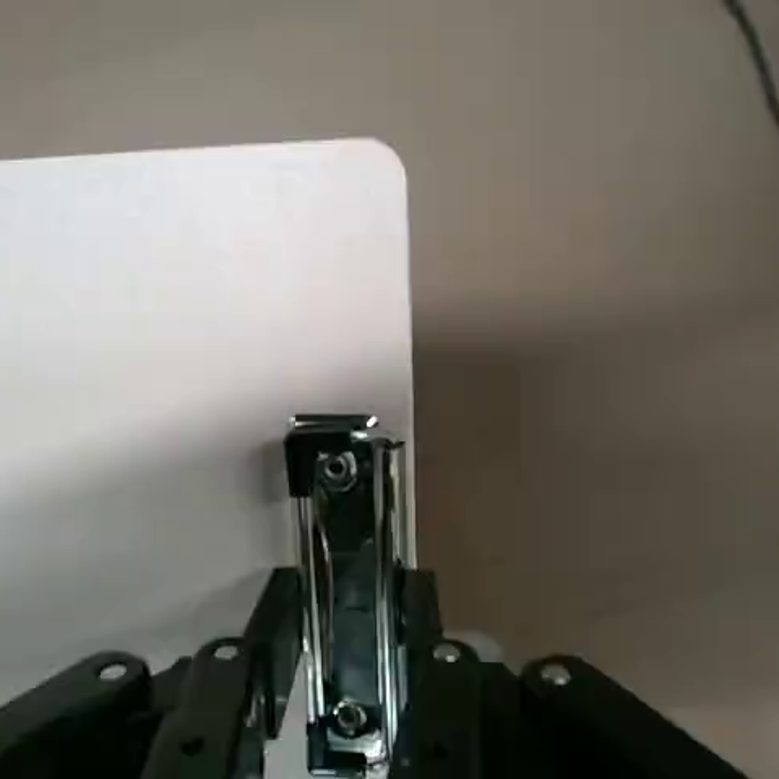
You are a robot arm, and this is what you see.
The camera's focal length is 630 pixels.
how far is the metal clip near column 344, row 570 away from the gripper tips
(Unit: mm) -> 11 mm.
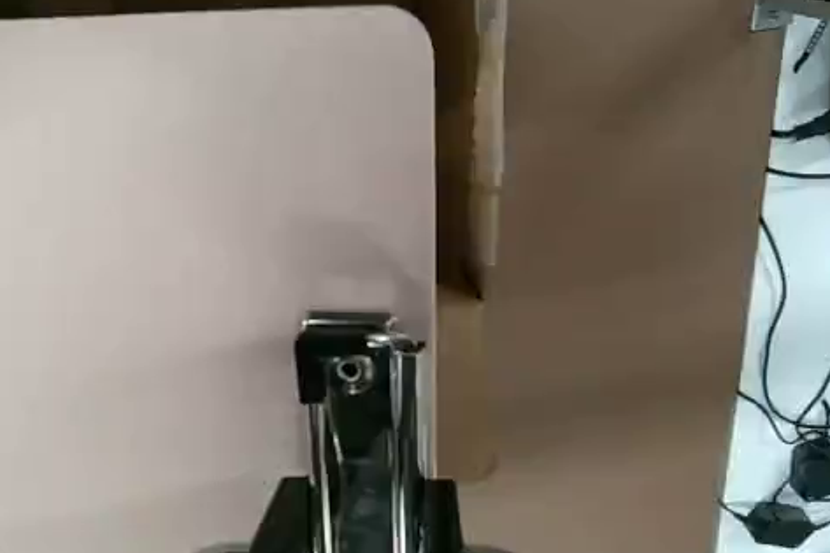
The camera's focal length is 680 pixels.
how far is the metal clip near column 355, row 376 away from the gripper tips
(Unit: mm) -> 32 mm.
